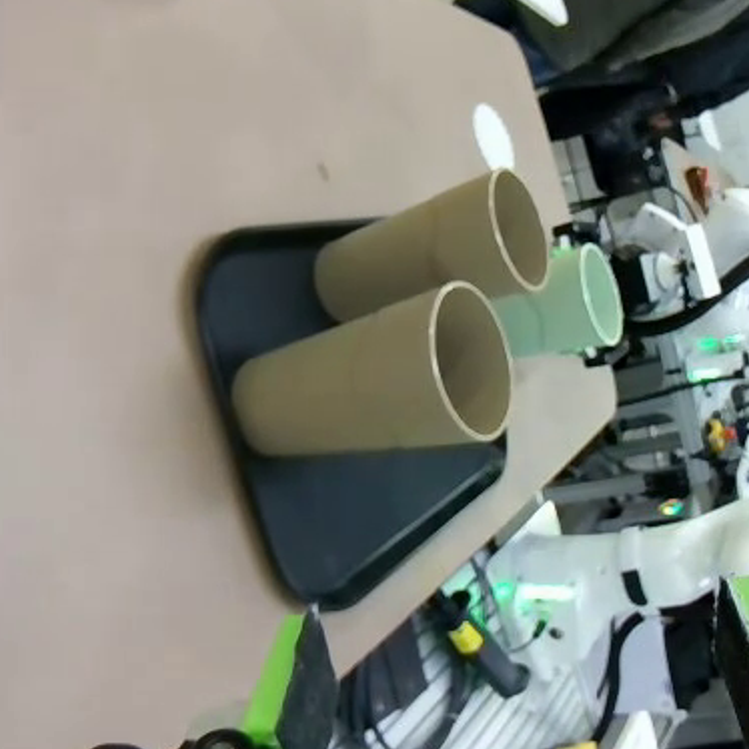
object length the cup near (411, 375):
16 centimeters
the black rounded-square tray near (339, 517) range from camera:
46 centimeters
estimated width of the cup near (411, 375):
7 centimeters
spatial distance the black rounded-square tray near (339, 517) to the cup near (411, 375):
16 centimeters
